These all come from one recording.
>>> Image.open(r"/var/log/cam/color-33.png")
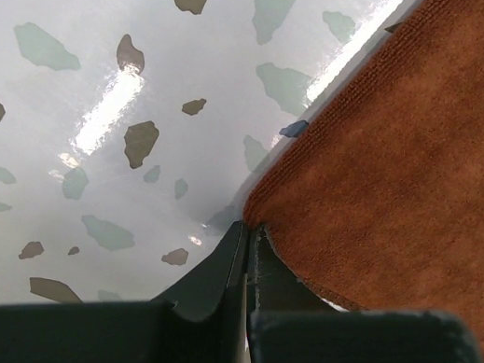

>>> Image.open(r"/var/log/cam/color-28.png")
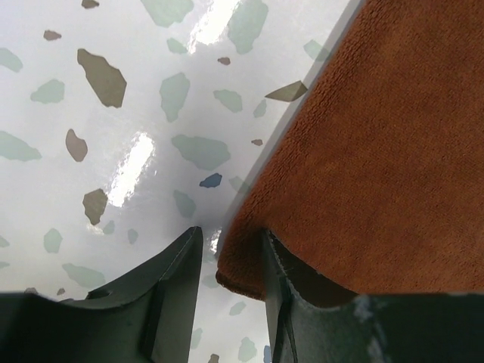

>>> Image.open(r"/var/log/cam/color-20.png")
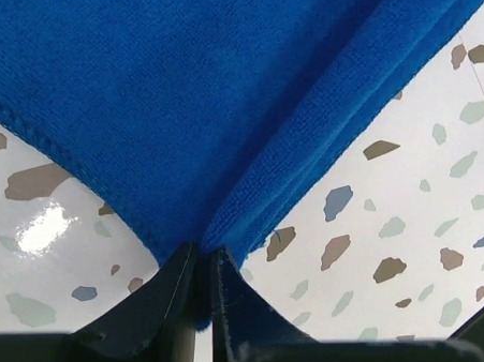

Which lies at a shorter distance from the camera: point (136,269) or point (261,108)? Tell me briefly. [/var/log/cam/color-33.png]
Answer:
Point (261,108) is closest.
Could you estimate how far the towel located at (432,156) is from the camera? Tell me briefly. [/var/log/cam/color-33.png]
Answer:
The depth is 5.4 inches.
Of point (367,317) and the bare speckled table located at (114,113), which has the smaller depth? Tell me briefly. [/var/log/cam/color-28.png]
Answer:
Point (367,317), by the look of it.
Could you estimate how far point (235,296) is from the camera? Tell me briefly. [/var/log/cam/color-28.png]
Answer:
Somewhere near 6.7 inches.
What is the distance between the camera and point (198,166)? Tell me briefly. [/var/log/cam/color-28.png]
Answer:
About 5.5 inches.
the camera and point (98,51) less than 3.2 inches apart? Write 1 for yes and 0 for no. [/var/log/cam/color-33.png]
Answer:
0
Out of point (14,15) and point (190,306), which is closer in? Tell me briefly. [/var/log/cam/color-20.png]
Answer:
point (190,306)
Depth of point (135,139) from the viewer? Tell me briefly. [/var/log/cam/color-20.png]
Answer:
Maybe 5.5 inches.
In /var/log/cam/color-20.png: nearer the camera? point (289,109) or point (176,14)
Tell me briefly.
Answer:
Point (176,14), I think.
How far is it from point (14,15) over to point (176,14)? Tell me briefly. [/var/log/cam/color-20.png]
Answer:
The distance is about 1.9 inches.
